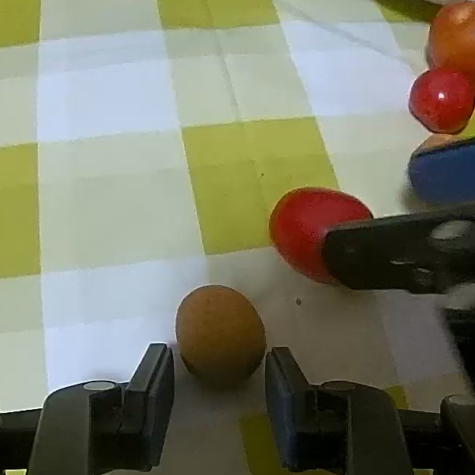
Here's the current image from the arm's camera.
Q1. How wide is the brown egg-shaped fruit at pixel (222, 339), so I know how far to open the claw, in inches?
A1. 1.0 in

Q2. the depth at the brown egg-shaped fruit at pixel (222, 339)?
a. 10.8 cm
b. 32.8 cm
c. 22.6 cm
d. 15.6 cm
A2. d

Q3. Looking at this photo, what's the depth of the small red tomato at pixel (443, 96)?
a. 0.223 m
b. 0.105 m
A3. a

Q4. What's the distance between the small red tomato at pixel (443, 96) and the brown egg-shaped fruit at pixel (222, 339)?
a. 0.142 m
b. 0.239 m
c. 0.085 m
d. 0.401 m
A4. a

